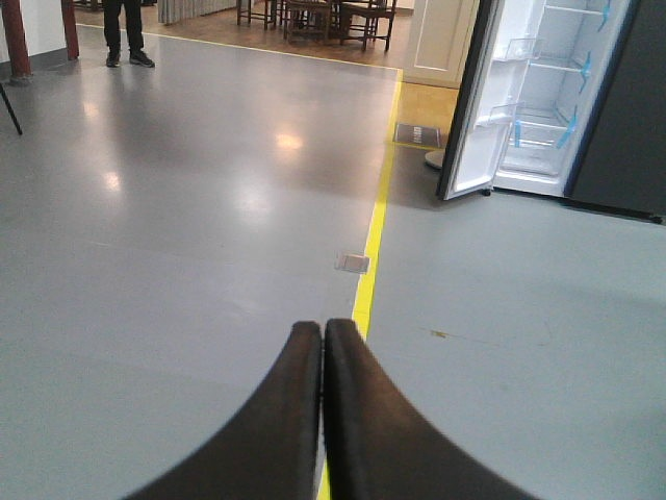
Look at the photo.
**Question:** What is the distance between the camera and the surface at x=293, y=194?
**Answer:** 236cm

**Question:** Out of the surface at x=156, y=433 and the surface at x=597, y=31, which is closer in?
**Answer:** the surface at x=156, y=433

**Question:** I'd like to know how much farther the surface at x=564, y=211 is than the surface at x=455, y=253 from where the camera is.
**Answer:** 45cm

